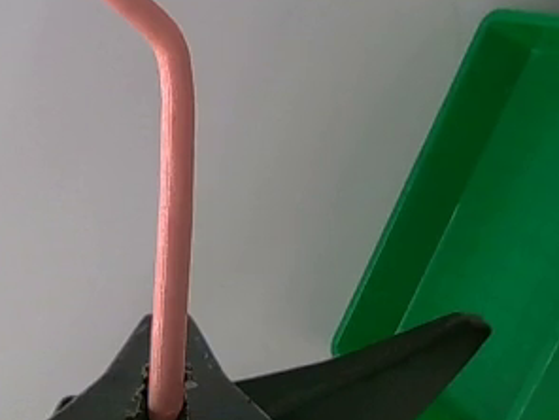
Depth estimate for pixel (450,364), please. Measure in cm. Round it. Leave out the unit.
22

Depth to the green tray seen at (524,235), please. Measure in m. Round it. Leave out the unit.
0.68

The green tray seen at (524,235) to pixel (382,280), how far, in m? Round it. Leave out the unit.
0.15

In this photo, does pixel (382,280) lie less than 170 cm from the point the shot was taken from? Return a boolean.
true

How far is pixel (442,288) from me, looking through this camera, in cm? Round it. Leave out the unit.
75

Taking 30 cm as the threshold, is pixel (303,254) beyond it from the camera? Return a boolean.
true

